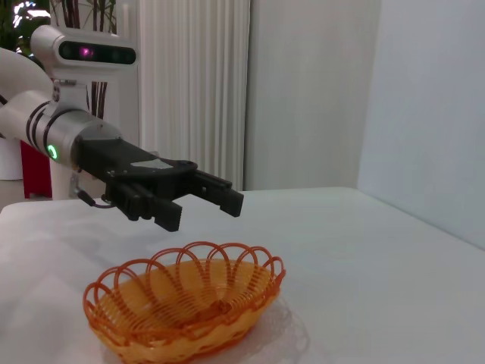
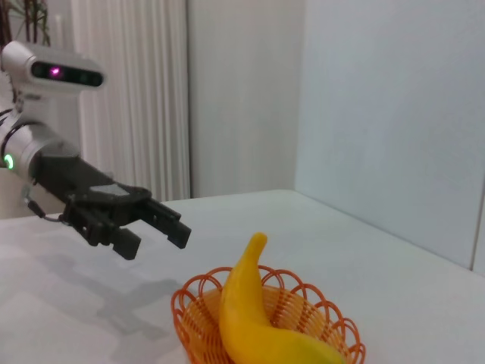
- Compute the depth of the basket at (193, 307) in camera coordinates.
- 0.380 m
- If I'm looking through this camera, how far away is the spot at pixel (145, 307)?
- 0.465 m
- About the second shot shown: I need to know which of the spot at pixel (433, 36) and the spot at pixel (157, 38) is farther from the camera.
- the spot at pixel (157, 38)
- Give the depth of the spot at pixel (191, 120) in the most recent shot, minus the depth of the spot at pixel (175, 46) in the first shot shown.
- 0.244 m
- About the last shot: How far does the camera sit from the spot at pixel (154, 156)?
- 1.718 m
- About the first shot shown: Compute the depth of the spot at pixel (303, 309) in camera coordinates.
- 0.439 m
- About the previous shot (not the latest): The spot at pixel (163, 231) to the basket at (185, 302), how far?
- 0.221 m
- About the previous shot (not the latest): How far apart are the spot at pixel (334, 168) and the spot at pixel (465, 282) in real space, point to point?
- 0.662 m
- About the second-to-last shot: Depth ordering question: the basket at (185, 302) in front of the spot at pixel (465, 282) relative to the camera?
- yes
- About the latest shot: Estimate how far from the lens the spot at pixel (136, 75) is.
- 1.585 m
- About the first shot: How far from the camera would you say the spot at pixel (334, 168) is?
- 1.156 m
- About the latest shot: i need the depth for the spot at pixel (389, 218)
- 0.689 m
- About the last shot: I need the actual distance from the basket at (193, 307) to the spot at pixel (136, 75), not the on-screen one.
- 1.336 m
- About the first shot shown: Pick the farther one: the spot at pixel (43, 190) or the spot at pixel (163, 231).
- the spot at pixel (43, 190)
